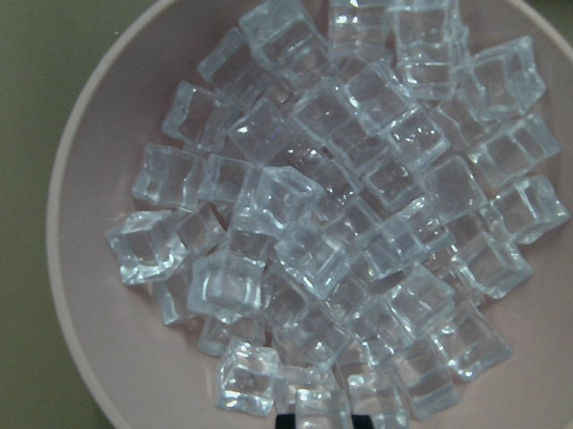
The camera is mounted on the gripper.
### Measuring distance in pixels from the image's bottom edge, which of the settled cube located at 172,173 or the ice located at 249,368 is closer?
the ice

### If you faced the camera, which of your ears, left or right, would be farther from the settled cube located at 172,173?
left

